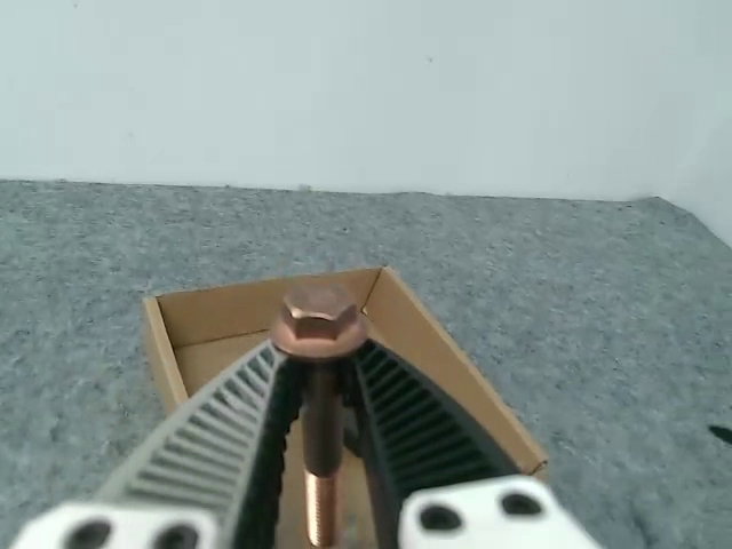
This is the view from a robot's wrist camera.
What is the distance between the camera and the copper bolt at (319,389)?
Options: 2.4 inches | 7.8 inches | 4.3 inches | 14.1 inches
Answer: 4.3 inches
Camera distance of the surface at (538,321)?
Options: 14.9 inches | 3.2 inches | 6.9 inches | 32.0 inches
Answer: 14.9 inches
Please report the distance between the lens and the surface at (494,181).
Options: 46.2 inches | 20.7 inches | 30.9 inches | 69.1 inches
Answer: 20.7 inches
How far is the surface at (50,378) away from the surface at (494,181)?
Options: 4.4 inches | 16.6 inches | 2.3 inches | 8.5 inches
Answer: 16.6 inches
